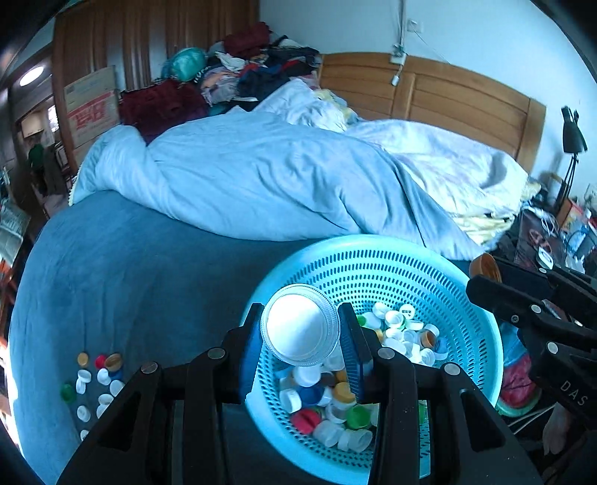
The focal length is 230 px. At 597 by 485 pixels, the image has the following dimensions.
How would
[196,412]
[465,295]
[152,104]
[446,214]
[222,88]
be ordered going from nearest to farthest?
[196,412]
[465,295]
[446,214]
[152,104]
[222,88]

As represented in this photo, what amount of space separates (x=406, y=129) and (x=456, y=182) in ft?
1.152

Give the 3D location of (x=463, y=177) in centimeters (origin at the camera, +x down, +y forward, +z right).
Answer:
(-23.5, 54.3, 50.7)

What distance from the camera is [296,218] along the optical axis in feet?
1.768

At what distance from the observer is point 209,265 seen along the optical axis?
47.5cm

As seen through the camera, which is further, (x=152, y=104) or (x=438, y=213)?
(x=152, y=104)

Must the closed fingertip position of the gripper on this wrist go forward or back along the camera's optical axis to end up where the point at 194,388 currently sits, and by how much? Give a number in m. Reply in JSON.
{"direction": "back", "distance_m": 0.073}

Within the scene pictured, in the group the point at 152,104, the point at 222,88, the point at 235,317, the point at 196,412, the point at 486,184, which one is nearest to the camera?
the point at 196,412

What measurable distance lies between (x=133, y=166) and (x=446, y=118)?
4.381 feet

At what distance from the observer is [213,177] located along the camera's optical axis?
0.610 metres

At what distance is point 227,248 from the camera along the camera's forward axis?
0.517 meters

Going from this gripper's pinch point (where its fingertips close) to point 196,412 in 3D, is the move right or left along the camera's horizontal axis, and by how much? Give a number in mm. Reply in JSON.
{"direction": "left", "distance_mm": 28}

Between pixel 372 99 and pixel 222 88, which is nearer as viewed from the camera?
pixel 372 99

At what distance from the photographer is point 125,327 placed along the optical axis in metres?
0.339

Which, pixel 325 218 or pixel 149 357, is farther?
pixel 325 218

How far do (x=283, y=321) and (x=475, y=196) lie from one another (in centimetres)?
61.3

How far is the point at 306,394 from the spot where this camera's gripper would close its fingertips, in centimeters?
16.6

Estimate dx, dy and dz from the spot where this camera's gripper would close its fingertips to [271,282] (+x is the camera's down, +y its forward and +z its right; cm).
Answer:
(0.5, 17.2, -3.7)

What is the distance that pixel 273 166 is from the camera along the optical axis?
60.6cm

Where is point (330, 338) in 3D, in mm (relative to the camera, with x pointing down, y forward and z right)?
(43, 109, 16)

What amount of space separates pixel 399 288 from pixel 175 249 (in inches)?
19.88

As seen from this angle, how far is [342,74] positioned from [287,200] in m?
1.188

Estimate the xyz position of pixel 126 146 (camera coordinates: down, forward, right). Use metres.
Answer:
(-0.424, 0.642, -0.680)

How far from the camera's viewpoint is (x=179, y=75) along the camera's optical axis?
1.101 metres

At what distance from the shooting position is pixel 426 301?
352 mm

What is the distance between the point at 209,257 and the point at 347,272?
0.305 m

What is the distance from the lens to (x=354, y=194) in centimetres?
48.4
